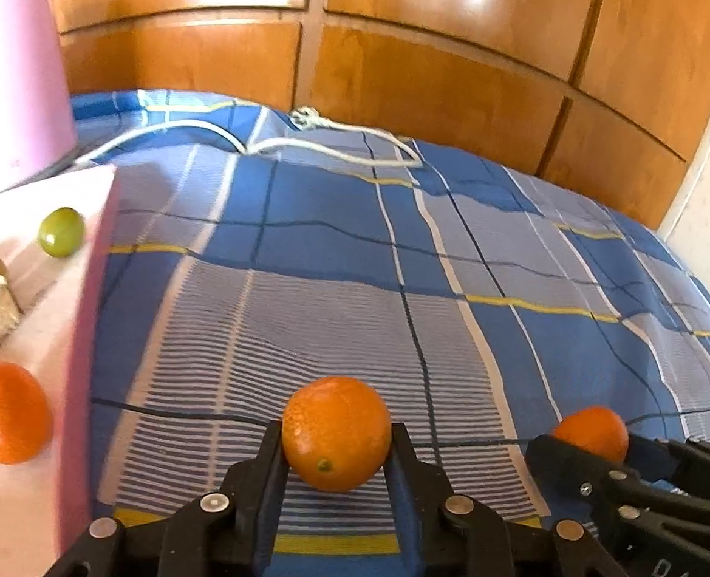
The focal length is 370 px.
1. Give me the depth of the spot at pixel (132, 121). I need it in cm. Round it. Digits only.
39
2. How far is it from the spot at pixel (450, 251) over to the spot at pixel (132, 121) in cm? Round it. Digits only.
43
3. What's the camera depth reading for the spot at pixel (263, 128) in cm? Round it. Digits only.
39
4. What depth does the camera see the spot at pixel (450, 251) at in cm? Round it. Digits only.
28
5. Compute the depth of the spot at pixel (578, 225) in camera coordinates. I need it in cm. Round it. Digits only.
41
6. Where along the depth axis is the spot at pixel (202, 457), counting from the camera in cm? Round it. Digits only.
12
